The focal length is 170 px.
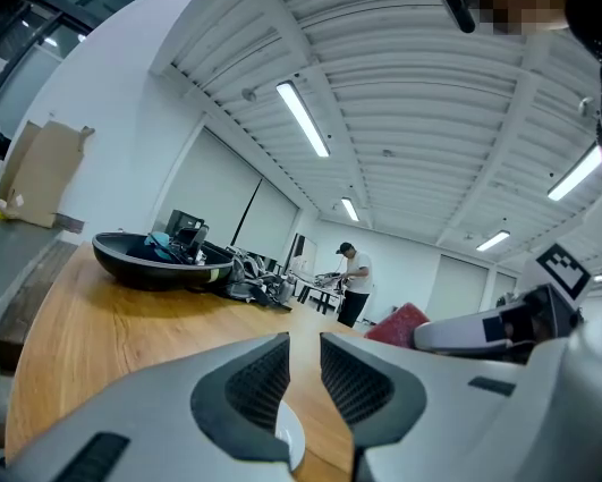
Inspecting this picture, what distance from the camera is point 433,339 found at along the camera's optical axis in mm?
101

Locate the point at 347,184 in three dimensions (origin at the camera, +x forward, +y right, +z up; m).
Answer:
(3.560, 1.004, 1.239)

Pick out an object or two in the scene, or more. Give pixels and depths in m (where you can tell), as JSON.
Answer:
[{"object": "person", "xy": [354, 281], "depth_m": 2.478}, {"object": "meat", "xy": [398, 326], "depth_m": 0.141}, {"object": "plate", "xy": [293, 441]}]

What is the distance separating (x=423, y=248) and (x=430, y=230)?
517mm

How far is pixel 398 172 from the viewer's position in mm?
2551

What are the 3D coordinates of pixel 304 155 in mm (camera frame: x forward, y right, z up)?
(3199, 63, 1684)

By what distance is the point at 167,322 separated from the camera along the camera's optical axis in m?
0.291

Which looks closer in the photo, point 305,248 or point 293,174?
point 293,174

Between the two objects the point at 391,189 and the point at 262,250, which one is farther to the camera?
the point at 262,250

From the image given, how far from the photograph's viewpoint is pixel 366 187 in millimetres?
3375

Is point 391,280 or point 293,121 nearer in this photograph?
point 293,121

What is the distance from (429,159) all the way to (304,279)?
254.0 cm

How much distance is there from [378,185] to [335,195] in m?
1.364

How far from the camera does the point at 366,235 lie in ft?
15.282

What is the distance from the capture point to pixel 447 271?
361.9 centimetres

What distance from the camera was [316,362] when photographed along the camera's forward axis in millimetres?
375

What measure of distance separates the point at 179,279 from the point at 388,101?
2379mm

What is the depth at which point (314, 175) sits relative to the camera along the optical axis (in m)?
3.792
